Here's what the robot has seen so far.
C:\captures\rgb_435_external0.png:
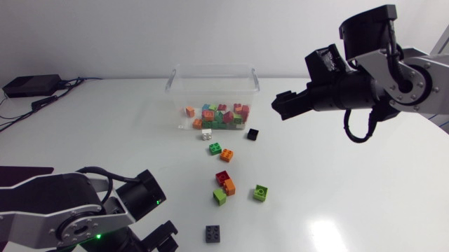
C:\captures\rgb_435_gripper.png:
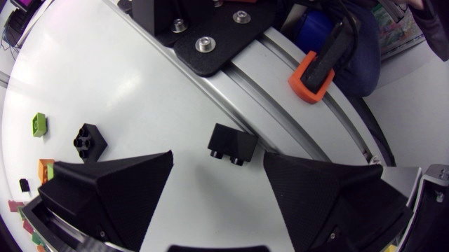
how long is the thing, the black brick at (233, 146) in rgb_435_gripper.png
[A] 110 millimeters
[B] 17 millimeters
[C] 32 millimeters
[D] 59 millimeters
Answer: C
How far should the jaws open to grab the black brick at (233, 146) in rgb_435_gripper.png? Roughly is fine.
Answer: 19 millimeters.
